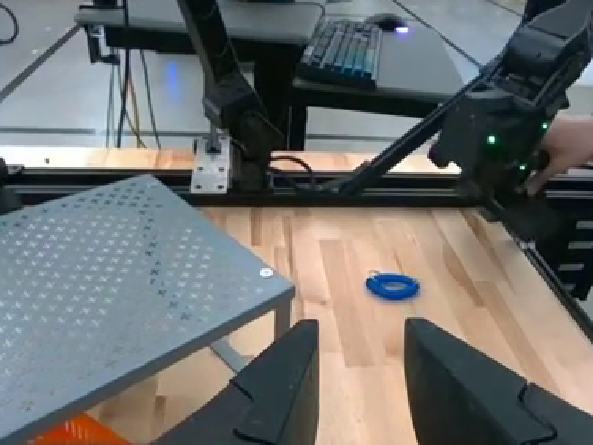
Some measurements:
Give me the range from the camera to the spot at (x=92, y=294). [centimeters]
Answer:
About 34.7 centimeters.
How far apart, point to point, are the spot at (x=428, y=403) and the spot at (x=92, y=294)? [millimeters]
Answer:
About 306 millimeters.
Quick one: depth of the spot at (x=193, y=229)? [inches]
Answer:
About 16.4 inches.
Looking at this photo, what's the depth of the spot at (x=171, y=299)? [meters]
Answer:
About 0.346 meters.
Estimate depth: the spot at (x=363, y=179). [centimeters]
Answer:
About 70.0 centimeters.
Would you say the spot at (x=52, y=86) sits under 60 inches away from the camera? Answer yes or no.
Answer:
No.
